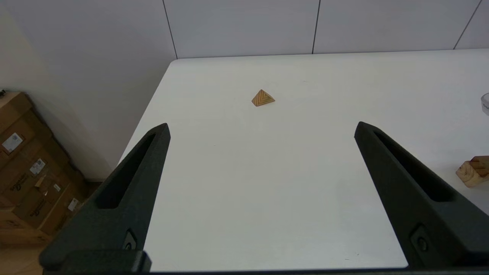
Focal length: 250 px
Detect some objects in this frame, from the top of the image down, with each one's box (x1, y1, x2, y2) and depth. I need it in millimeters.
1. small wooden pyramid: [251, 89, 275, 107], 557 mm
2. brown cardboard box: [0, 92, 32, 133], 849 mm
3. brown cardboard box: [0, 111, 50, 169], 854 mm
4. brown cardboard box: [0, 139, 68, 207], 877 mm
5. brown cardboard box: [58, 164, 88, 197], 1097 mm
6. brown cardboard box: [39, 183, 84, 236], 1101 mm
7. brown cardboard box: [0, 188, 53, 230], 925 mm
8. brown cardboard box: [0, 229, 52, 244], 989 mm

